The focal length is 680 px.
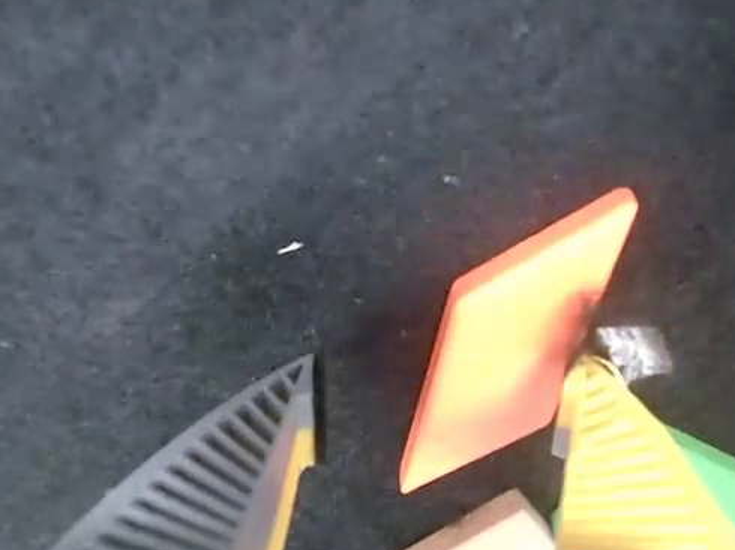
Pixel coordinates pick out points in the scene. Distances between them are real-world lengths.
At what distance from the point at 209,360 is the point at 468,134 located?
0.220 ft

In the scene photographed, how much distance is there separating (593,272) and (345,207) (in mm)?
46

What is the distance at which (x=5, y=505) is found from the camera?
15.4cm

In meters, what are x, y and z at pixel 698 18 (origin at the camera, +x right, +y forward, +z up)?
(0.052, 0.108, 0.040)

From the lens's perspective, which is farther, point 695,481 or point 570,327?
point 570,327

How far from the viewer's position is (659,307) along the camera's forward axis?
0.133 m

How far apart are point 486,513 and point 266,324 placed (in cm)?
6.7

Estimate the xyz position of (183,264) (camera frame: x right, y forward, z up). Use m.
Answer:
(-0.034, 0.126, 0.002)

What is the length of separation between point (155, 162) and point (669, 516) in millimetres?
95

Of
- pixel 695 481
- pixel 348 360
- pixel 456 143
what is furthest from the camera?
pixel 348 360

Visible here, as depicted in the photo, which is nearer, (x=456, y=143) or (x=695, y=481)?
(x=695, y=481)

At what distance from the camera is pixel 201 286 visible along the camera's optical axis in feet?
0.422

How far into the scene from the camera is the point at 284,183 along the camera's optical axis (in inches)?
4.70

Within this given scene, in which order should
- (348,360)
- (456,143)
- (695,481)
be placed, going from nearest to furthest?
(695,481), (456,143), (348,360)

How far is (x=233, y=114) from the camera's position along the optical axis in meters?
0.114

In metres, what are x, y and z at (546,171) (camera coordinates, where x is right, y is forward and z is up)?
(0.031, 0.119, 0.018)

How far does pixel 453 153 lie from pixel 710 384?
0.243 ft

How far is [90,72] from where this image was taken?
110mm

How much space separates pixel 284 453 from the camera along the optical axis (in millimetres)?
105

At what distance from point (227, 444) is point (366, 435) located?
5.1 centimetres

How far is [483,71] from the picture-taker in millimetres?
111

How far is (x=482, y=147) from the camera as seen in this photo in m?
0.117

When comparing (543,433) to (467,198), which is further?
(543,433)
